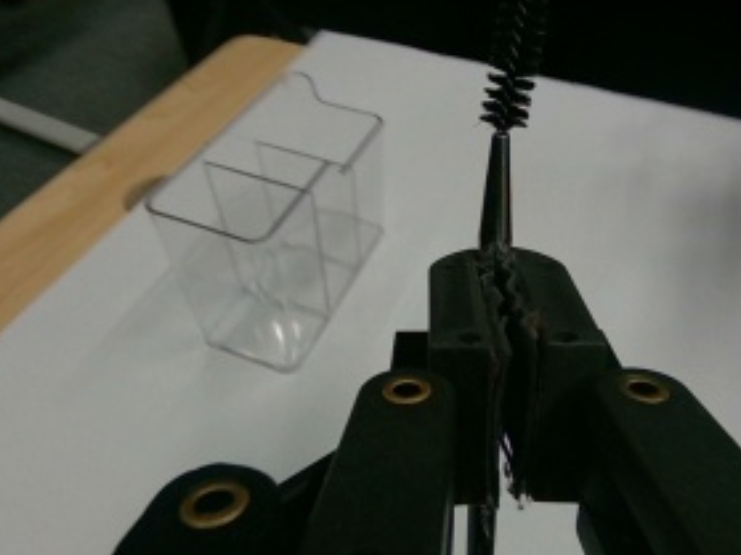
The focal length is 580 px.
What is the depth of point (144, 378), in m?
0.309
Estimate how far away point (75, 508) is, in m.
0.263
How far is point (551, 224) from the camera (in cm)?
40.5
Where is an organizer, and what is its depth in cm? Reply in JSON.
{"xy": [274, 248], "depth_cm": 24.9}
